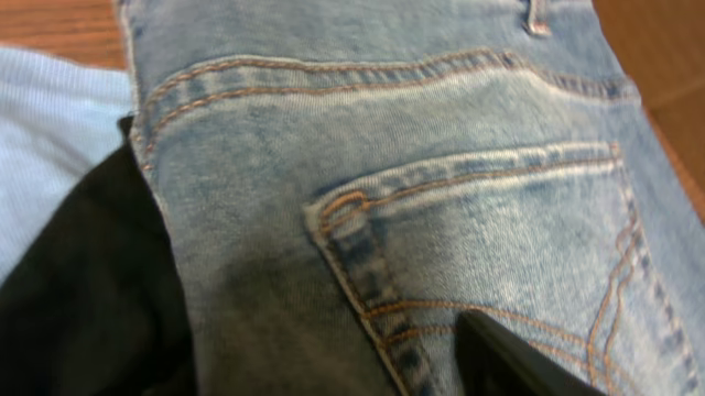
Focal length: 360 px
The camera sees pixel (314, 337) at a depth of 7.8 centimeters.
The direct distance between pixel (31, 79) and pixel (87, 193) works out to 5.7 centimeters.
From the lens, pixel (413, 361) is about 8.2 centimeters away.
